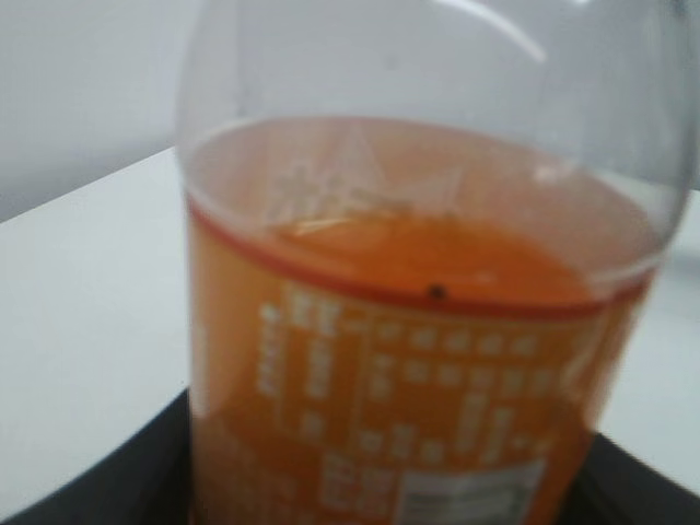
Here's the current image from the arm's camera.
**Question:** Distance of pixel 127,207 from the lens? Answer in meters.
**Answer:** 0.436

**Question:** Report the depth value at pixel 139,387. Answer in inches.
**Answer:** 10.8

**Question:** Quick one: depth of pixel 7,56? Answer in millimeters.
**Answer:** 448

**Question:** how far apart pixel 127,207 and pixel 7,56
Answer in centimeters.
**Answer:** 16.4

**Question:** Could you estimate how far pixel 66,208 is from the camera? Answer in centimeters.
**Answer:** 41.9

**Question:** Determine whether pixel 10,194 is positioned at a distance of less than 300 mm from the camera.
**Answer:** No.

